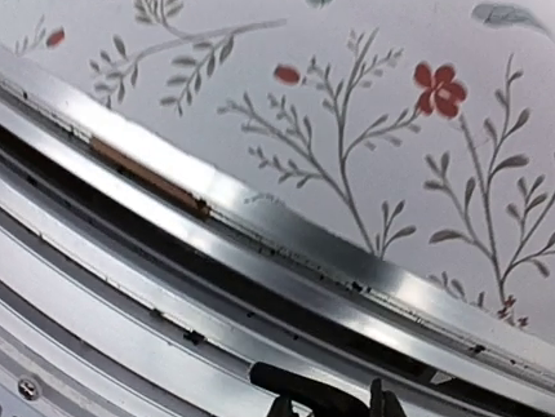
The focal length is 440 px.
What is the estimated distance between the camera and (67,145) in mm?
149

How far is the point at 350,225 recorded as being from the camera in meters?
0.140

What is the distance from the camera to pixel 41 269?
0.500ft

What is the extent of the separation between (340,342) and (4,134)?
15.2 centimetres

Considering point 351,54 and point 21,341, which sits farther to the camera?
point 21,341

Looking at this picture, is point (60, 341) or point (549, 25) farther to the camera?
point (60, 341)

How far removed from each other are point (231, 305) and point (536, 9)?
15.0cm

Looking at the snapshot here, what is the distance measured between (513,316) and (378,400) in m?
0.084

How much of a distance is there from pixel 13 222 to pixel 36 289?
2.7 cm

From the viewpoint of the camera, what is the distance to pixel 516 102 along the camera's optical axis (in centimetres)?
12.9

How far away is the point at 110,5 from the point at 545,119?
0.156 meters

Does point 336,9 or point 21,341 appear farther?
point 21,341

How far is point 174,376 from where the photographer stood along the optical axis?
0.500ft

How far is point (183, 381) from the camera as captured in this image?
152 millimetres

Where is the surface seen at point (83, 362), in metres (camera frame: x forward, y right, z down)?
(0.156, -0.077, 0.060)

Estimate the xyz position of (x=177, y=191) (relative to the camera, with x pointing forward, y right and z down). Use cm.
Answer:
(14.7, -3.4, -0.5)

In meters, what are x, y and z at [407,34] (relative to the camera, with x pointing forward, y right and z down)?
(0.129, 0.041, -0.056)

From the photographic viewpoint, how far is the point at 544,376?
0.142m

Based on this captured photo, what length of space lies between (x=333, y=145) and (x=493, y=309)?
0.264ft

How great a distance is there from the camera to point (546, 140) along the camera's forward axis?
0.424 ft

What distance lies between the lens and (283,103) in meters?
0.136
